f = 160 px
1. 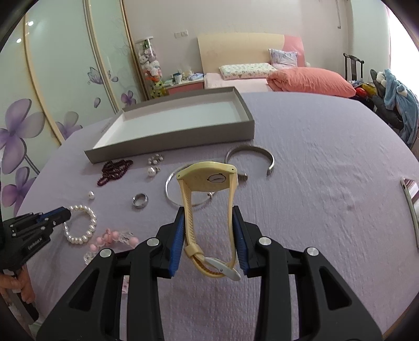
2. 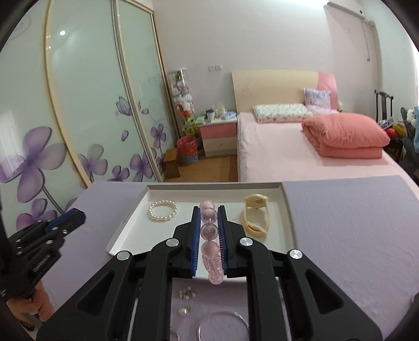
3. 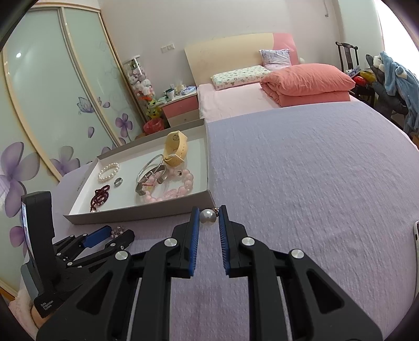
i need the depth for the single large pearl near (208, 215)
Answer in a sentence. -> I'd estimate 12.0 cm.
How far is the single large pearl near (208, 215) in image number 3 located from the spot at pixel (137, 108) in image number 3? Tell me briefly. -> 234.2 cm
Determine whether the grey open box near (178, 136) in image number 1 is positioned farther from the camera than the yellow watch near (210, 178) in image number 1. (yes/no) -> yes
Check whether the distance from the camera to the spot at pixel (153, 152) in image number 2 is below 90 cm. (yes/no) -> no
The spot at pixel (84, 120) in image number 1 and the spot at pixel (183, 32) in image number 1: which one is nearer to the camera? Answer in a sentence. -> The spot at pixel (84, 120) in image number 1 is nearer the lens.
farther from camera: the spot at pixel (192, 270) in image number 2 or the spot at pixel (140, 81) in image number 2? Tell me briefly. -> Probably the spot at pixel (140, 81) in image number 2.
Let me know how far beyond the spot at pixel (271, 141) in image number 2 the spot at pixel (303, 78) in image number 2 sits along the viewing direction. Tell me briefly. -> By about 35.1 cm.
